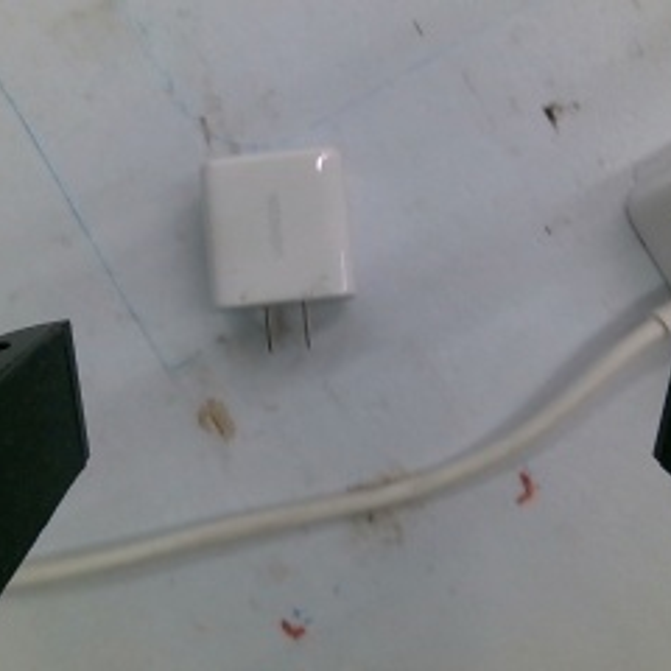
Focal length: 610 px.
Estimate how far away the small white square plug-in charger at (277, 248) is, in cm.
19.2
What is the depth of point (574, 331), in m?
0.215
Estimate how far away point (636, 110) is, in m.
0.222
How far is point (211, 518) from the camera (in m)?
0.212
